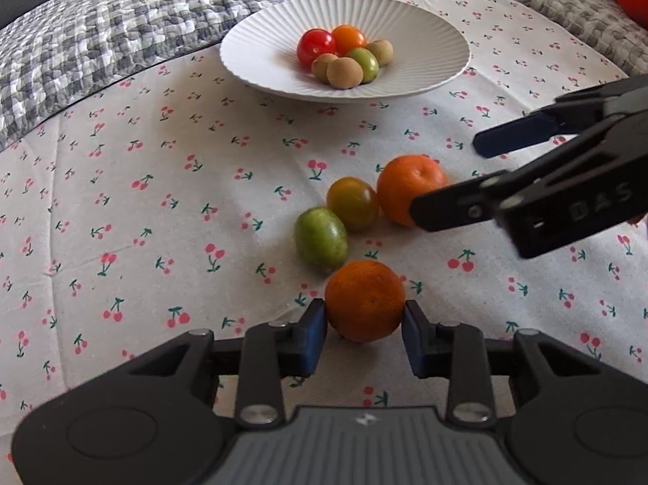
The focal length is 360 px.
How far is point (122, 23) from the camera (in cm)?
28.6
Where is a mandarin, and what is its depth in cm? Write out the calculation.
Location: (363, 294)
Opposite edges: (360, 261), (370, 341)
Span in the image = √((370 - 360)² + (341 - 261)²) = 81 px
True span ≈ 3.3 cm
Distance = focal length × true span / span in the image = 360 × 3.3 / 81 = 14.7 cm
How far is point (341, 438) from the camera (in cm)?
5.3
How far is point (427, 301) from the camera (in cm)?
18.1
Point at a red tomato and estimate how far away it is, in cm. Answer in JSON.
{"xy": [316, 42], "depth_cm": 27.9}
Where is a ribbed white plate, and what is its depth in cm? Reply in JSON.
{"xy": [257, 51], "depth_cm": 28.3}
